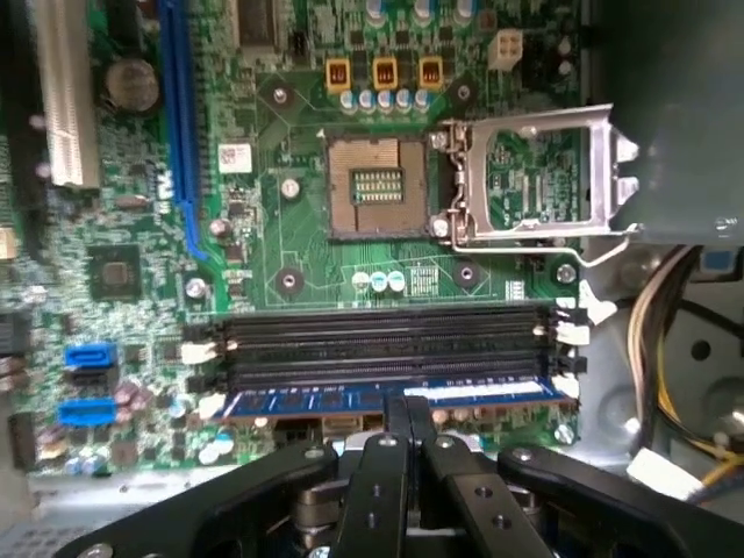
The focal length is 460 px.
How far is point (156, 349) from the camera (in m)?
0.20
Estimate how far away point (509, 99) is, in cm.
19.0
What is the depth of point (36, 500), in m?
0.20
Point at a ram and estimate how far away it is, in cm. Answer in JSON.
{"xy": [303, 402], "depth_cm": 18.4}
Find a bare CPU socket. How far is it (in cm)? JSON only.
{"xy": [373, 186], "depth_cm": 19.1}
